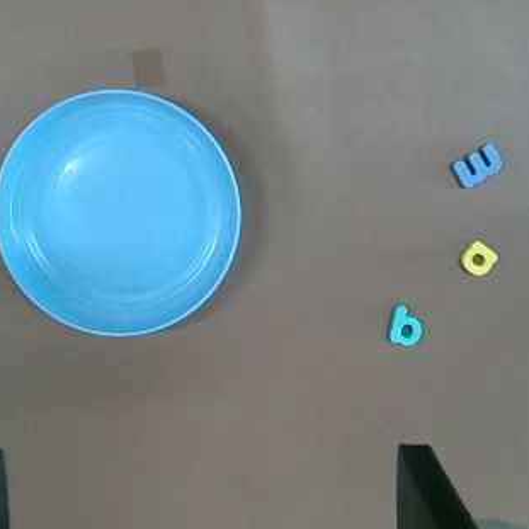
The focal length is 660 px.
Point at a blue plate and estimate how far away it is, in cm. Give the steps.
Location: (118, 201)
Endpoints: (117, 91), (117, 335)
Span in pixels = 335 − 91 = 244 px
True span ≈ 19.9 cm
Distance from the camera = focal length × true span ÷ span in pixels = 660 × 19.9 ÷ 244 = 53.8 cm
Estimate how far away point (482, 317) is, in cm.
55.3
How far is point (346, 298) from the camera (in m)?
0.553
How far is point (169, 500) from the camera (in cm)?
57.3
